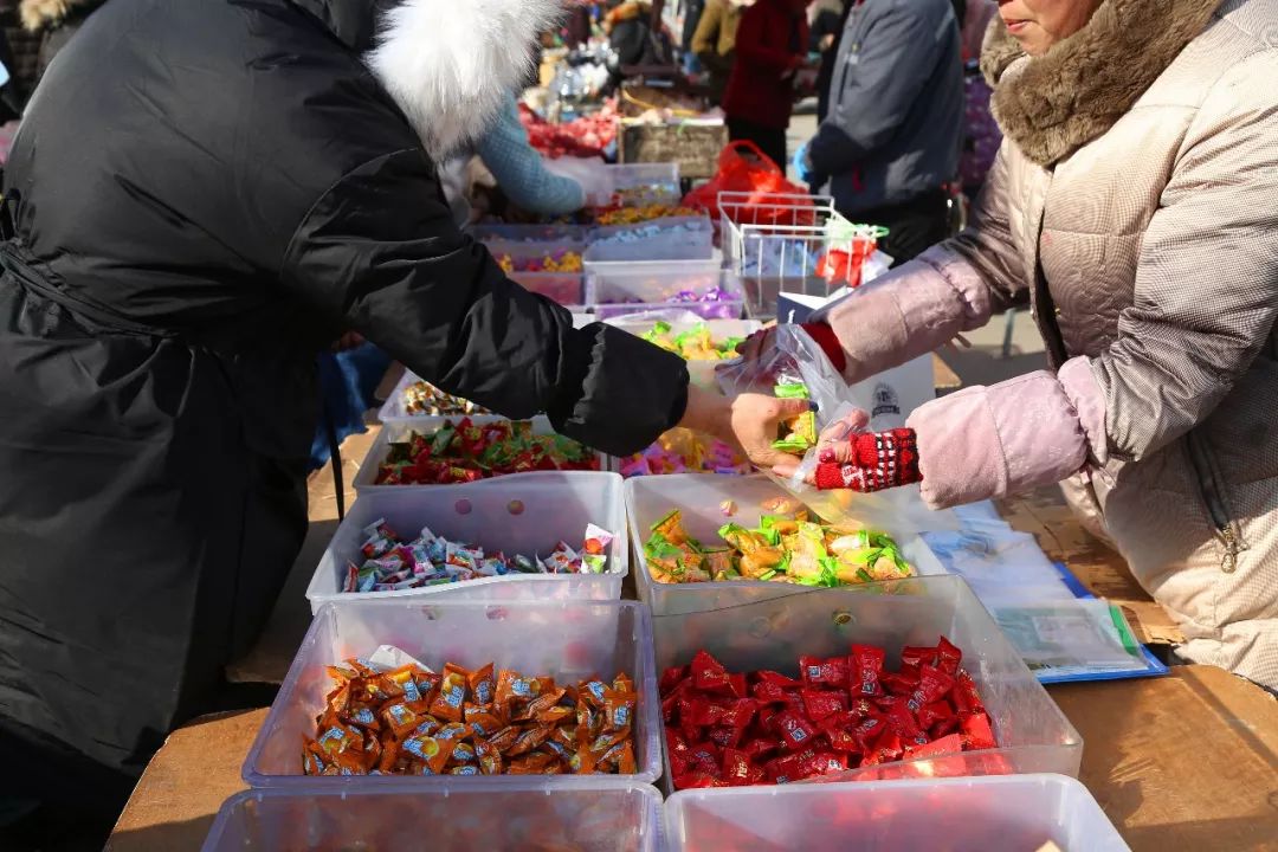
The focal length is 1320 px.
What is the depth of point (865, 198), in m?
3.057
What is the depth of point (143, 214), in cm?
126.7
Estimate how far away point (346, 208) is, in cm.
122.0
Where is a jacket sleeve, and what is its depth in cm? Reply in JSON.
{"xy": [473, 314], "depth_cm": 130.3}
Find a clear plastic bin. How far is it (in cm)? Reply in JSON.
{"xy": [892, 630], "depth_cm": 137.1}
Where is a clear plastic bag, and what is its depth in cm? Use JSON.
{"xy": [828, 413], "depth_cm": 151.1}
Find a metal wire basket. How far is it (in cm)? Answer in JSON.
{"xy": [792, 245], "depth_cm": 242.8}
